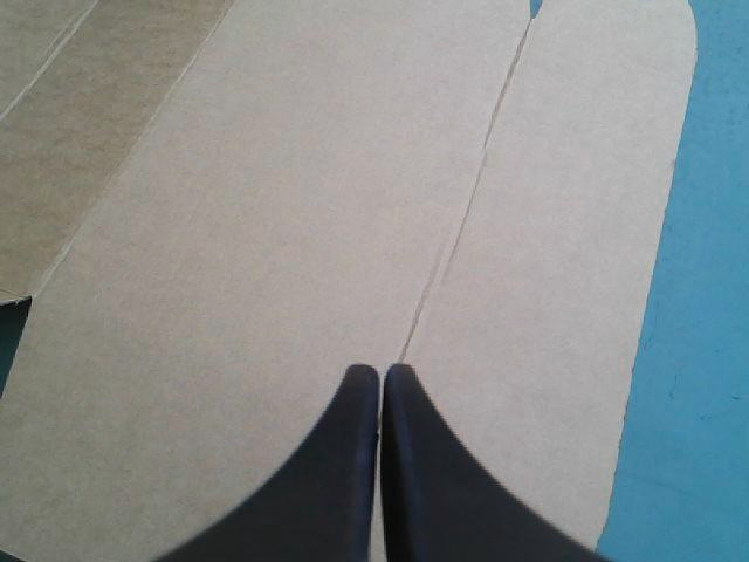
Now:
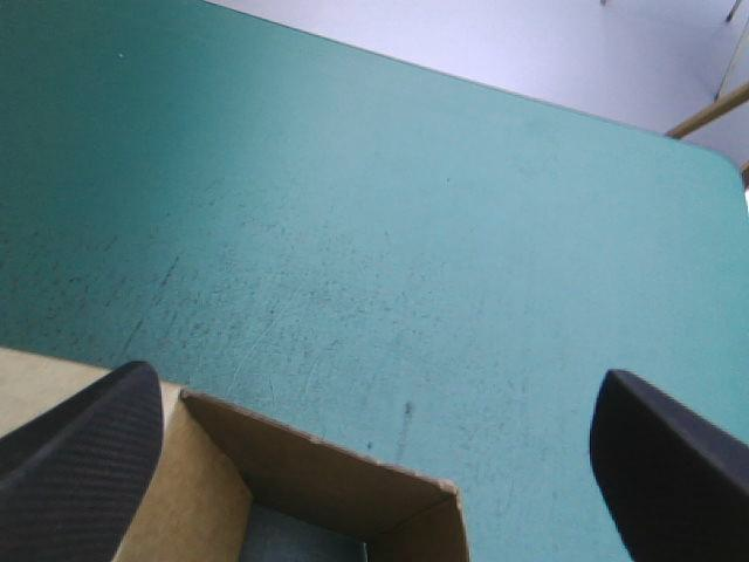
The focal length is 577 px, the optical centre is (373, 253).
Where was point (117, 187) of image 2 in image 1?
out of view
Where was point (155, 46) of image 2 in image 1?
out of view
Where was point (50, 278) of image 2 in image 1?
out of view
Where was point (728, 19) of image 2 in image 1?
out of view
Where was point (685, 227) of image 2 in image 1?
out of view
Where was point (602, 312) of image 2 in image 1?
out of view
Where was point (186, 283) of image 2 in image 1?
out of view
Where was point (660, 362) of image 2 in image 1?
out of view
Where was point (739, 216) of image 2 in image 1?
out of view
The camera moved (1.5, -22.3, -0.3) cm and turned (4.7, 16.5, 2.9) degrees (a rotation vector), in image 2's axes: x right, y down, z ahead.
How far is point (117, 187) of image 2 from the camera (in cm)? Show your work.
Same point in image 1: out of view, so can't triangulate
Estimated depth ≈ 44.9 cm
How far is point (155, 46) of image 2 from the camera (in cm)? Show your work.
Same point in image 1: out of view, so can't triangulate
Estimated depth ≈ 53.9 cm
